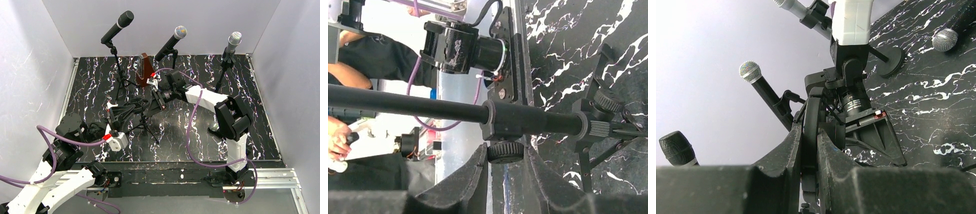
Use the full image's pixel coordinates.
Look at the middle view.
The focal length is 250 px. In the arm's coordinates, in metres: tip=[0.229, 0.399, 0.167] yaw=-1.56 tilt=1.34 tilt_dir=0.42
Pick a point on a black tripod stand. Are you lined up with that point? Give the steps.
Black tripod stand: at (421, 105)
Spot straight below the gripper: (646, 159)
Gap right in the picture ≈ 0.007 m (measured parallel to the ground, though from here the point appears left of the landing spot)
Gap up in the picture ≈ 0.017 m
Picture right, in the arm's axes = (cos(yaw), sin(yaw)) = (cos(-1.56), sin(-1.56)) = (0.011, -1.000)
Picture up, in the arm's axes = (-sin(yaw), cos(yaw)) = (1.000, 0.011)
Move = gap right × picture right + gap up × picture up = 0.007 × (0.011, -1.000) + 0.017 × (1.000, 0.011) = (0.017, -0.007) m
Goal = tip + move = (0.229, 0.399) + (0.017, -0.007) = (0.246, 0.392) m
Distance to move = √(0.017² + (-0.007)²) = 0.018 m
Lined up (within 0.02 m)? 0.018 < 0.02, so yes
